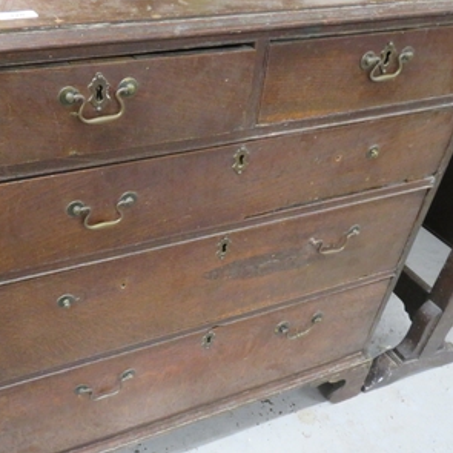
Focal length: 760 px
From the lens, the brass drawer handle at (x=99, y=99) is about 39 inches away.
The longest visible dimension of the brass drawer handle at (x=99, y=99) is 4 inches.
